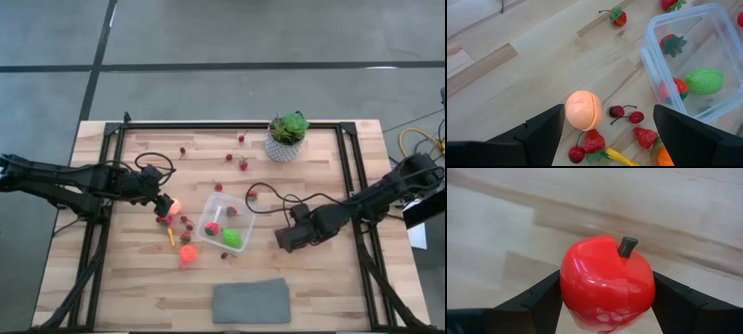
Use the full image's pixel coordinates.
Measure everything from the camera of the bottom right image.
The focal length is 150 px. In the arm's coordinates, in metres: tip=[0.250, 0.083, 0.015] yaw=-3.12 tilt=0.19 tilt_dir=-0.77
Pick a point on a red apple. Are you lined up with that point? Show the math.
Red apple: at (606, 282)
Where the gripper would land: (608, 276)
Error right in the image ≈ 0.000 m
Error up in the image ≈ 0.011 m, ignoring height (the point only appears below the landing spot because of the viewpoint)
Image right, in the arm's axes = (cos(yaw), sin(yaw)) = (cos(-3.12), sin(-3.12)) = (-1.000, -0.022)
Image up, in the arm's axes = (-sin(yaw), cos(yaw)) = (0.022, -1.000)
Move = error right · image right + error up · image up = 0.000 · (-1.000, -0.022) + 0.011 · (0.022, -1.000) = (0.000, -0.011) m
New position = tip + move = (0.250, 0.083) + (0.000, -0.011) = (0.250, 0.072) m
Length of the move = √(0.000² + (-0.011)²) = 0.011 m
Lined up (within 0.02 m)? 0.011 < 0.02, so yes
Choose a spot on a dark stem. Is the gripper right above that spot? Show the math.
Dark stem: at (626, 247)
Where the gripper would land: (608, 276)
Error right in the image ≈ 0.011 m
Error up in the image ≈ 0.026 m
Image right, in the arm's axes = (cos(yaw), sin(yaw)) = (cos(-3.12), sin(-3.12)) = (-1.000, -0.022)
Image up, in the arm's axes = (-sin(yaw), cos(yaw)) = (0.022, -1.000)
Move = error right · image right + error up · image up = 0.011 · (-1.000, -0.022) + 0.026 · (0.022, -1.000) = (-0.010, -0.026) m
New position = tip + move = (0.250, 0.083) + (-0.010, -0.026) = (0.240, 0.057) m
Length of the move = √((-0.010)² + (-0.026)²) = 0.028 m
Lined up (within 0.02 m)? 0.028 ≥ 0.02, so no
